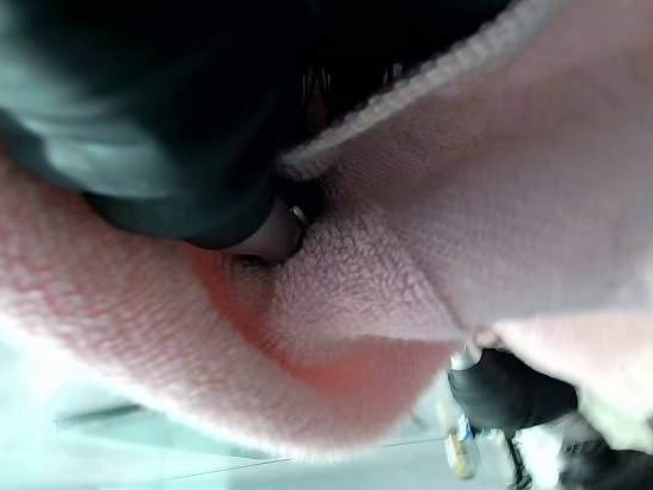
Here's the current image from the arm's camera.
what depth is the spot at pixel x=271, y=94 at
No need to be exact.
Close to 8 cm.
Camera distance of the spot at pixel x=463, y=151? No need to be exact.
It's 11 cm away.
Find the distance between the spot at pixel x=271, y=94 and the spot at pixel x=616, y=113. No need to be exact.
Roughly 10 cm.
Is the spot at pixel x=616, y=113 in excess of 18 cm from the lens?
No
